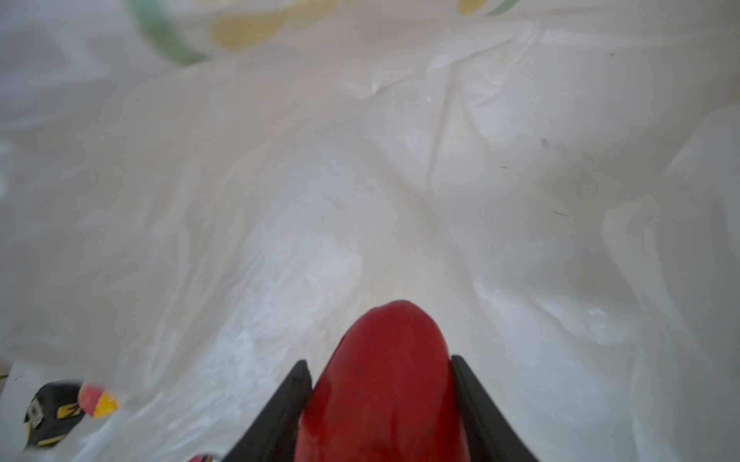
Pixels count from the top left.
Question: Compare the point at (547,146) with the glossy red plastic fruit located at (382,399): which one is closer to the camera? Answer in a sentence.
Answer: Looking at the point at (547,146) and the glossy red plastic fruit located at (382,399), what sits nearer the lens is the glossy red plastic fruit located at (382,399).

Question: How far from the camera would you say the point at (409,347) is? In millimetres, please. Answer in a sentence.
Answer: The point at (409,347) appears at a camera distance of 83 mm.

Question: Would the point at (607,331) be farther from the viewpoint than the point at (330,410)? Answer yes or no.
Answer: yes

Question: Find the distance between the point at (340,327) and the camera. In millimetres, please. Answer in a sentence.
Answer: From where the picture was taken, the point at (340,327) is about 230 mm away.

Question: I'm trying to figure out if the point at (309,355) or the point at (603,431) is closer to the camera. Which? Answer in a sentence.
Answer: In the comparison between the point at (309,355) and the point at (603,431), the closer to the camera is the point at (603,431).

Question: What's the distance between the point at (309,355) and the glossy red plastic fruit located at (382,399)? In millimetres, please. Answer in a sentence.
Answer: The vector from the point at (309,355) to the glossy red plastic fruit located at (382,399) has a length of 190 mm.

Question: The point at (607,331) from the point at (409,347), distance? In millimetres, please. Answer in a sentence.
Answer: In the real scene, the point at (607,331) and the point at (409,347) are separated by 161 mm, point to point.

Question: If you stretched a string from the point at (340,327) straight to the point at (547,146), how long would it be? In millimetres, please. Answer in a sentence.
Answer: As the crow flies, the point at (340,327) to the point at (547,146) is 223 mm.

